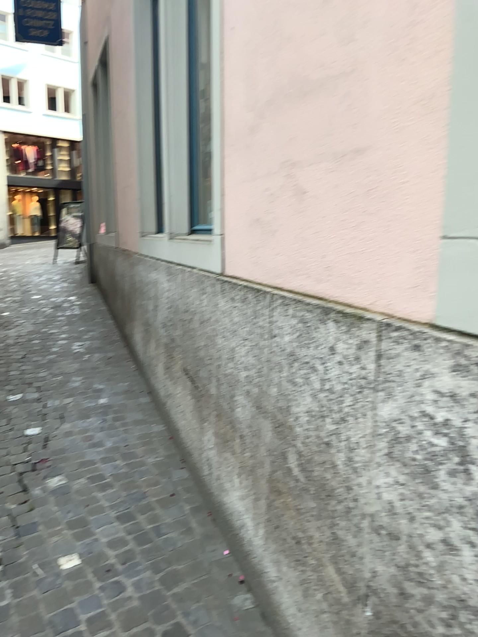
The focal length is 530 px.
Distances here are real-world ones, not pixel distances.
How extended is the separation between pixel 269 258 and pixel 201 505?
1.38 m

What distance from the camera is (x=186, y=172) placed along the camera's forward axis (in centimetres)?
333

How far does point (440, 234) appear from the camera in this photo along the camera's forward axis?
1015mm

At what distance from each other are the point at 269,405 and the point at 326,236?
64 centimetres

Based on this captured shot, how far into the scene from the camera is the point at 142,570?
7.11ft

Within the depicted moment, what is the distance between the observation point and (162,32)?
3736mm

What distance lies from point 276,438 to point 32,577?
1238mm

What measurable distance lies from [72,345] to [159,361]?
1.99 m

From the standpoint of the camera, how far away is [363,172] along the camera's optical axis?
49.8 inches

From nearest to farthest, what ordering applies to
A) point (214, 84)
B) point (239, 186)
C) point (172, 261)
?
point (239, 186), point (214, 84), point (172, 261)

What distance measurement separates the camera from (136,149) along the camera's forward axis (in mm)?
4328

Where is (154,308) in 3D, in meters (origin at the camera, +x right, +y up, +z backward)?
(-0.54, 0.02, -3.43)

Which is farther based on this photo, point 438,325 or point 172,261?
point 172,261

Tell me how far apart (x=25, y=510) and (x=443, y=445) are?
2.26m

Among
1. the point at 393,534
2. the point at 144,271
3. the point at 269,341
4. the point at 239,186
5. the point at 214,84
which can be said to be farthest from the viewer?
the point at 144,271

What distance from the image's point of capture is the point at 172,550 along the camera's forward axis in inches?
89.6

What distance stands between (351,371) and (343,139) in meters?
0.58

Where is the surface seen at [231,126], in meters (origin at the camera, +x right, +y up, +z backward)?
(-0.03, 0.73, -2.08)

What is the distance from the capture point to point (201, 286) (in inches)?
96.5

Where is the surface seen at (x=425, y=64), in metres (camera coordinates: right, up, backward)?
(0.37, 0.49, -1.05)

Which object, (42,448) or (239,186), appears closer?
(239,186)

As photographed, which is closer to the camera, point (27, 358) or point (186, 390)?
point (186, 390)

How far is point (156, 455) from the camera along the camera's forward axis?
122 inches
